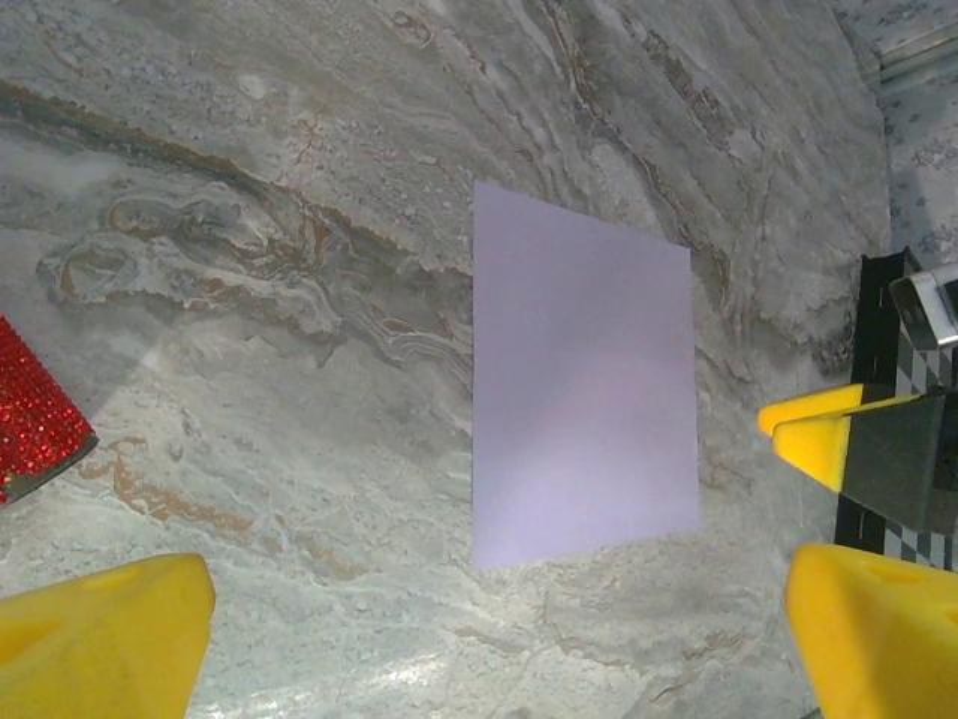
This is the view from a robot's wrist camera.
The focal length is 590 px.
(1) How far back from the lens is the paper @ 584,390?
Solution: 13.5 inches.
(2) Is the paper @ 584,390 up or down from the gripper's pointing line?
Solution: Down.
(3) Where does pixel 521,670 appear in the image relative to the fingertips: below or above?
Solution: Below.
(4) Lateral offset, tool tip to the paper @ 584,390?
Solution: Right 2.1 inches.
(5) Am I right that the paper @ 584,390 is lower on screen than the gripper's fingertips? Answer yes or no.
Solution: No.
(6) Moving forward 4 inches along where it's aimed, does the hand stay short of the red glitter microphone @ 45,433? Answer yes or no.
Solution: No.
